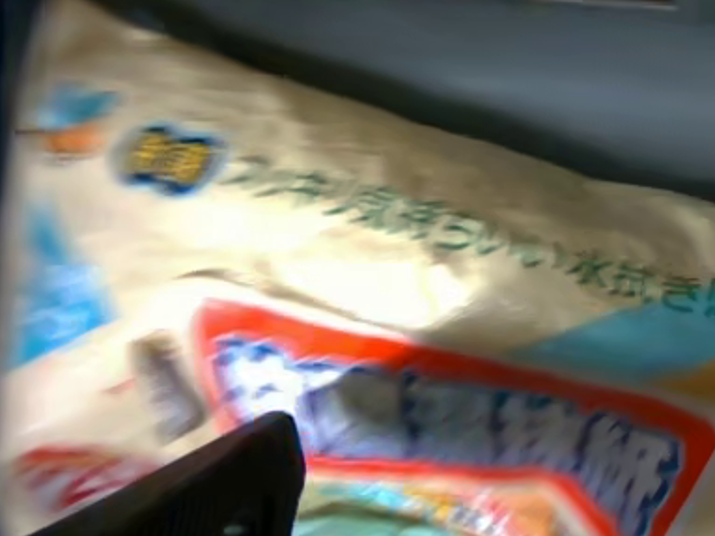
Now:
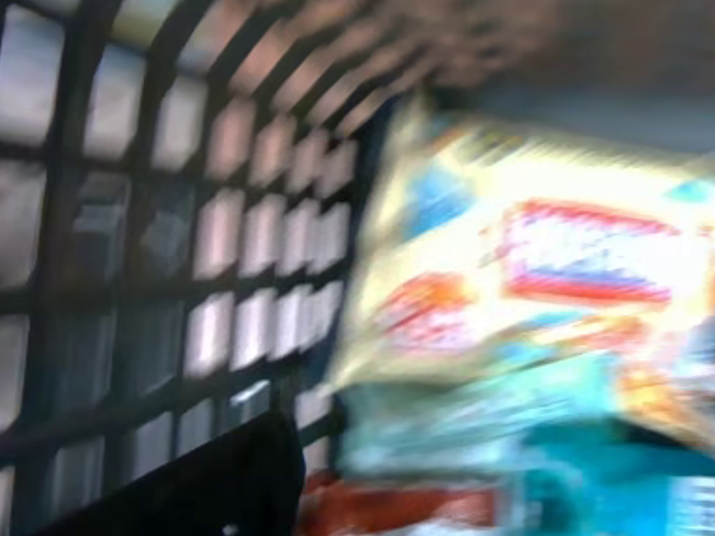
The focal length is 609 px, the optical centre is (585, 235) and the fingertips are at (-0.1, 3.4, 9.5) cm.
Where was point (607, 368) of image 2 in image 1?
out of view
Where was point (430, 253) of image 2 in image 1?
[62, 395]
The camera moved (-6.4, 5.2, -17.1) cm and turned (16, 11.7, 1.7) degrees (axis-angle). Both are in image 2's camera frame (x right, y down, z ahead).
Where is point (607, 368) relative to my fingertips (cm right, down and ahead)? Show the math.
Same point in image 1: out of view, so can't triangulate
Depth by eye ≈ 27.5 cm
Right of the camera = (x - centre x) · depth / focal length = (607 - 585) · 27.5 / 609 = 1.0 cm
Down from the camera = (y - centre y) · depth / focal length = (368 - 235) · 27.5 / 609 = 6.0 cm
From the fingertips = (right, down, depth) - fingertips = (1.0, 6.0, 27.5) - (-0.1, 3.4, 9.5) = (1.1, 2.6, 18.0) cm
If I closed now, would that point be between the fingertips? no
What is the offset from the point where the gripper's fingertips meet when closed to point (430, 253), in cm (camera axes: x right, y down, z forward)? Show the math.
Same point in image 1: (62, 395)
Lens distortion: small
Corrected for the turn = (62, 395) rotated by (-16, -11.7, -1.7) degrees = (-311, 700)
Shift in x = -311 - 430 = -741 px
Pixels from centre = -311 - 585 = -896 px
Depth = (focal length · move right - pixels from centre · move ahead) / shift = (609 · (-6.4) - (-896) · (-17.1)) / (-741) = (-3897.6 - 15321.6) / (-741) = -19219.2 / (-741) = 25.9 cm
Right of the camera = (x - centre x) · depth / focal length = (430 - 585) · 25.9 / 609 = -6.6 cm
Down from the camera = (y - centre y) · depth / focal length = (253 - 235) · 25.9 / 609 = 0.8 cm
From the fingertips = (right, down, depth) - fingertips = (-6.6, 0.8, 25.9) - (-0.1, 3.4, 9.5) = (-6.5, -2.6, 16.4) cm
If I closed now, would that point be between the fingertips? no
